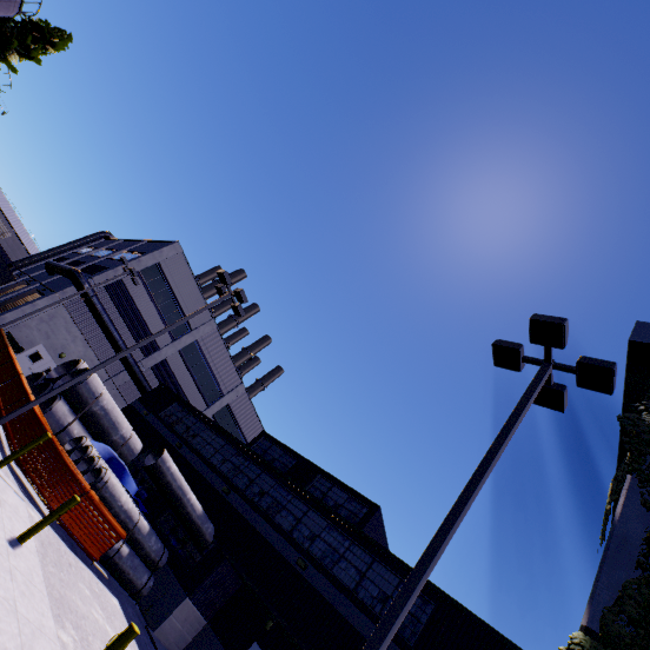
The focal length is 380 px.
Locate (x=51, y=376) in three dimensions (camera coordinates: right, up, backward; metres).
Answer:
(-15.38, -2.82, -21.58)

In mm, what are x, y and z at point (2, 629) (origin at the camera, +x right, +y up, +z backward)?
(-4571, -4303, -5643)

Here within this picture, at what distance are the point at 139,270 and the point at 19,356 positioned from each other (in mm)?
10204

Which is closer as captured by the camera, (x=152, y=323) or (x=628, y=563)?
(x=628, y=563)

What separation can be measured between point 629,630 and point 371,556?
12.8 meters

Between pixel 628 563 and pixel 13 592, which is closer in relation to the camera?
pixel 628 563

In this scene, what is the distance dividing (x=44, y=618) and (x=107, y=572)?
9771 millimetres

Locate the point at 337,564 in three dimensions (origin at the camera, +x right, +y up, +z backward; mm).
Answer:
(502, -9559, -15594)

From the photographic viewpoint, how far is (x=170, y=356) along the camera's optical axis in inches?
1377

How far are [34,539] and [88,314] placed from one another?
78.0 ft

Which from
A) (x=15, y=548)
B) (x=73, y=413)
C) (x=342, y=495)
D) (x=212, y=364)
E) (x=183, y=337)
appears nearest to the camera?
(x=15, y=548)

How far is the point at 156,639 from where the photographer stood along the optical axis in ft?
48.8

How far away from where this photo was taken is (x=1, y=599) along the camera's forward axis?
6.13 m

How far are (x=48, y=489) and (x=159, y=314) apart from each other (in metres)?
21.5

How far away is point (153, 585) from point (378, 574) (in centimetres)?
975

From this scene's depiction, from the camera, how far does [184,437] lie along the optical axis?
25274 mm

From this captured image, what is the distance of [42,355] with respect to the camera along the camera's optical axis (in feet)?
93.5

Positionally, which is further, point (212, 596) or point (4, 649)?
point (212, 596)

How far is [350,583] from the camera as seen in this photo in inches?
585

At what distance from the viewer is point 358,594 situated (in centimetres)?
1447

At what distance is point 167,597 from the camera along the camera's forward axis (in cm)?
1626

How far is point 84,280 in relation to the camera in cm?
2806

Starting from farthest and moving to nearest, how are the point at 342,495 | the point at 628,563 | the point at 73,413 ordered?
the point at 342,495
the point at 73,413
the point at 628,563
